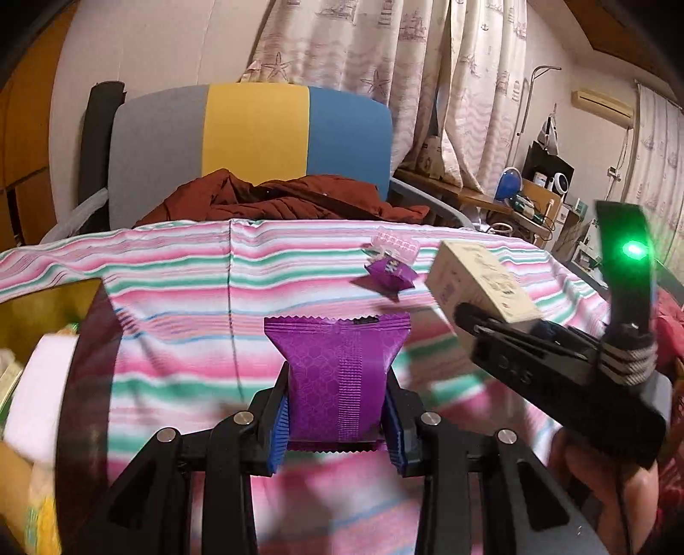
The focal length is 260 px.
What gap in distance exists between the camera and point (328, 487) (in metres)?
0.117

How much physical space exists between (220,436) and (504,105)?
196.5cm

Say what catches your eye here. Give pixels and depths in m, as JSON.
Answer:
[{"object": "striped tablecloth", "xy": [180, 308], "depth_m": 0.205}, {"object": "carton", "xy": [479, 282], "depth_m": 0.175}, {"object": "rust-coloured garment", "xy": [278, 197], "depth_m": 0.527}, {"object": "sealed sachet", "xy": [338, 380], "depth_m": 0.090}]

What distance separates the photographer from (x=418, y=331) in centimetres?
23.3

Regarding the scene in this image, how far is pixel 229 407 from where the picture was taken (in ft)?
0.471

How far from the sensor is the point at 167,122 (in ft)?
1.964

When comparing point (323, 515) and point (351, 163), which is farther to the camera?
point (351, 163)

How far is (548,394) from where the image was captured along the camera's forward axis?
0.080 m

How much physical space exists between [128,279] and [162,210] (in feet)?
0.958

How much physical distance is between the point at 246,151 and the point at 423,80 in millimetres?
941

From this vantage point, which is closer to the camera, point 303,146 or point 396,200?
point 303,146

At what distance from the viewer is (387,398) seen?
0.090m

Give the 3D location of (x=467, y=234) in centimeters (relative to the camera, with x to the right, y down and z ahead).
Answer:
(30.6, -15.0, 54.4)

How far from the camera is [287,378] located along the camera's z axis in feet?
0.319

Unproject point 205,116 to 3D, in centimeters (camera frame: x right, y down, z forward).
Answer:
(-43.6, -61.1, 64.4)

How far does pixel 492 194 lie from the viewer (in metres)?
1.514

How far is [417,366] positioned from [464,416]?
0.056m

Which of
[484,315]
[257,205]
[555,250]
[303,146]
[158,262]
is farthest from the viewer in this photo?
[555,250]
